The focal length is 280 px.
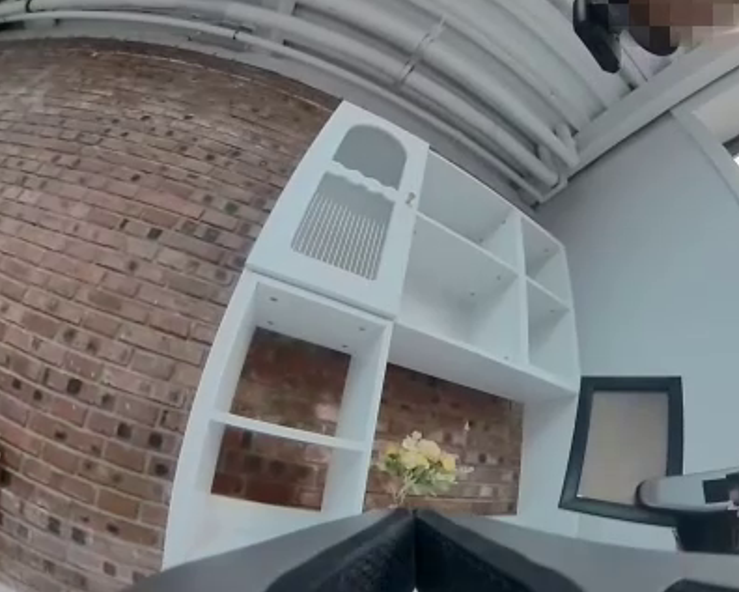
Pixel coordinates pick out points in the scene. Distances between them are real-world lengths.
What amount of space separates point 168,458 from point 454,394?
2.806 ft

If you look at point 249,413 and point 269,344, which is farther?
point 269,344

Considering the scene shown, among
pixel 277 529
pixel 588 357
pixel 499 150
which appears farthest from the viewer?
pixel 499 150

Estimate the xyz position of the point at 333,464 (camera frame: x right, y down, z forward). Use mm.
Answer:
(-91, 368, 555)

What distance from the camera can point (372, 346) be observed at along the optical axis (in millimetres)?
577

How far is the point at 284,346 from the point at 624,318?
130.8 centimetres

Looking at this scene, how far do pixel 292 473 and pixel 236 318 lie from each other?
0.431 m

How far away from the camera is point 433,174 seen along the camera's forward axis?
0.926 m

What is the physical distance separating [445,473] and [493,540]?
59.1 centimetres

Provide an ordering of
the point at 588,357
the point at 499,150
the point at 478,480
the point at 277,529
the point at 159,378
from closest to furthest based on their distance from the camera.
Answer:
the point at 277,529 → the point at 159,378 → the point at 478,480 → the point at 588,357 → the point at 499,150

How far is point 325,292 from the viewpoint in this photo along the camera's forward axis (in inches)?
20.36

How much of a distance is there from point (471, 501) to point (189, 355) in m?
0.961

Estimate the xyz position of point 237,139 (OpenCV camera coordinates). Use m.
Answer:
(-0.488, -0.594, 1.002)

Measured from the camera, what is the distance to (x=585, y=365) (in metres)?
0.999

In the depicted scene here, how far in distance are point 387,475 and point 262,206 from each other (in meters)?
0.915

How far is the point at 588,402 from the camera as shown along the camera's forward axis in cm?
22.8

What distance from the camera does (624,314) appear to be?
0.923 meters

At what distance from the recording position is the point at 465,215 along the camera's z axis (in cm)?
102.7

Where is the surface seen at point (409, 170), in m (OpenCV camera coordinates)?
(0.101, -0.343, 0.762)

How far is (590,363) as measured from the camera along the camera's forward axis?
3.212 feet

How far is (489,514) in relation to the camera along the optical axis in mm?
730

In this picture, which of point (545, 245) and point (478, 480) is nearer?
point (478, 480)
